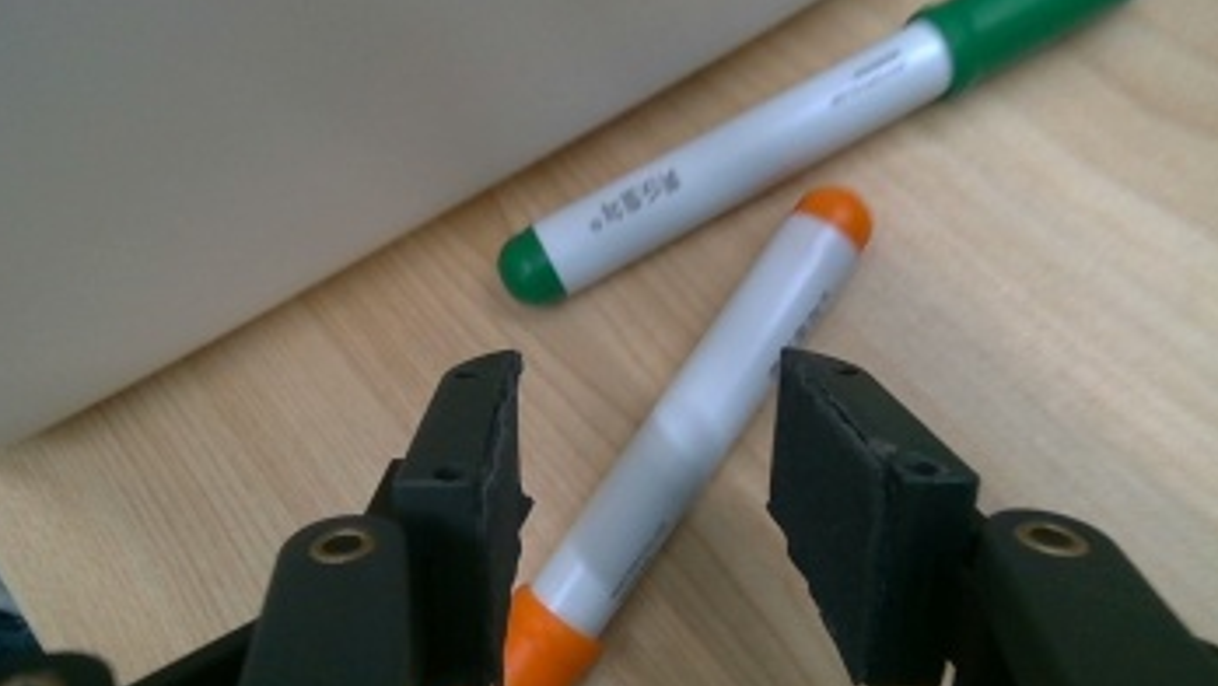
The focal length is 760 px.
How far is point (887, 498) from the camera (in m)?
0.072
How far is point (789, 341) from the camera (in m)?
0.130
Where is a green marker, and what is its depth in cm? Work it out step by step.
Location: (967, 33)
Opposite edges: (817, 76), (852, 141)
Size in the image = √((852 - 817)² + (141 - 76)²) = 74 px
Actual size ≈ 1.3 cm
Depth = focal length · actual size / size in the image = 760 · 1.3 / 74 = 13.4 cm
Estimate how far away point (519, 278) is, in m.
0.139
